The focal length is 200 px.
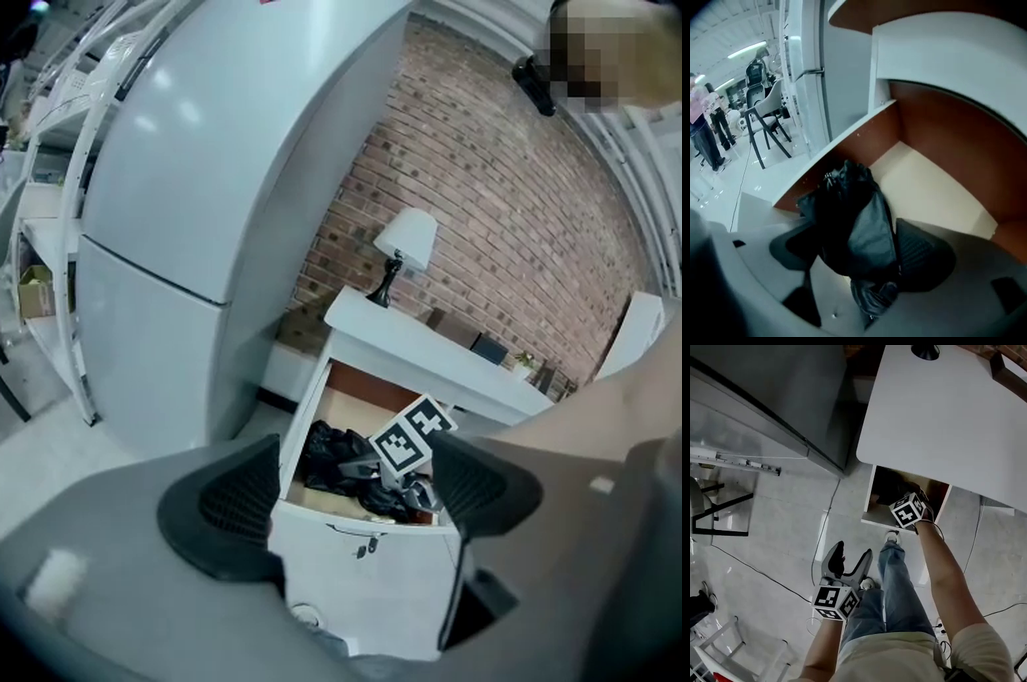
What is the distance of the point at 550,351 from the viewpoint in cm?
91.9

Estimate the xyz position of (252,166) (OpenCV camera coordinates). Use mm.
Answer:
(-133, -247, 223)

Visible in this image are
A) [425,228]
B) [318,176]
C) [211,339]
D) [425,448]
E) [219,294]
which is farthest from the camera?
[425,228]

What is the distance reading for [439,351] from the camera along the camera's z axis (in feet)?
1.659

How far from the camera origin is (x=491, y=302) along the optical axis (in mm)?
851

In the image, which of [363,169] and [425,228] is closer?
[425,228]

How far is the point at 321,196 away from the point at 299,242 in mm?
160

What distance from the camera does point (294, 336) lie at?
3.206ft

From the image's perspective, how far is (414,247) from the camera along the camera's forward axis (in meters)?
0.599

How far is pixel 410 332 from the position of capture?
56.1 cm

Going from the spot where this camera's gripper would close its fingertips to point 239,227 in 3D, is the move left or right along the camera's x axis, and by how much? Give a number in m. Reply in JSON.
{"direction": "left", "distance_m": 0.171}

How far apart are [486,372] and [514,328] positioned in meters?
0.596

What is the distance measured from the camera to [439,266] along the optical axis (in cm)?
81.9

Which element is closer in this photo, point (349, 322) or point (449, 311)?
point (349, 322)

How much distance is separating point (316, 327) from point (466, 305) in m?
0.750

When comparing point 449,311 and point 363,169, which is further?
point 449,311

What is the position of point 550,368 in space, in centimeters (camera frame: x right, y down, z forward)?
(134.8, 18.6, 89.7)

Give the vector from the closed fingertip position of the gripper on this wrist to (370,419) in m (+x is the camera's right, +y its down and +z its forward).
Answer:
(0.055, 0.154, 0.395)

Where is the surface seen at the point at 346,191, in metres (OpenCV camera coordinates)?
(0.012, -0.633, 0.734)

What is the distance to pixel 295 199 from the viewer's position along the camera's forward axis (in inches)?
15.11

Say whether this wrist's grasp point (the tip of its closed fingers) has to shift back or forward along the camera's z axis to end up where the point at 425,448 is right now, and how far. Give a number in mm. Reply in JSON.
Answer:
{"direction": "forward", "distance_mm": 106}

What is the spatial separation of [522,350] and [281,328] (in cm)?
138.3

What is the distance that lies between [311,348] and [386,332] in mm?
627

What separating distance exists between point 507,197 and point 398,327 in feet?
3.050

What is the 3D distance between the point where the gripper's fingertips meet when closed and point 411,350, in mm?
310

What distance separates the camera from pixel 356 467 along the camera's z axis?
0.964 ft

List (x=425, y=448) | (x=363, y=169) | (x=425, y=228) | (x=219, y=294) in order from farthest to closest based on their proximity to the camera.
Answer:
(x=363, y=169), (x=425, y=228), (x=219, y=294), (x=425, y=448)
